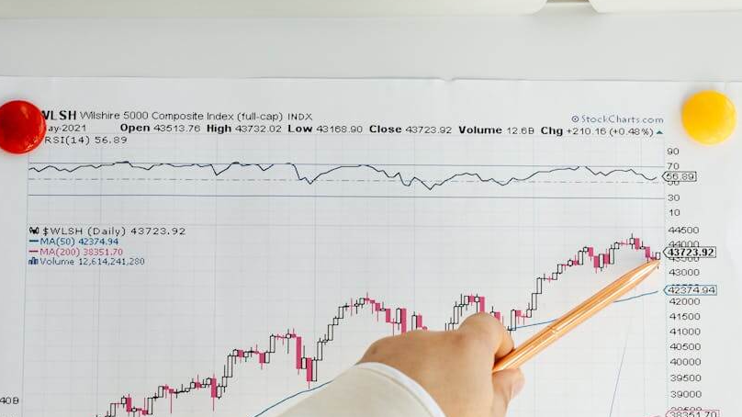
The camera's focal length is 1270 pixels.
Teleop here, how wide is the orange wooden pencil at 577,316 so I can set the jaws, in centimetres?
0.6
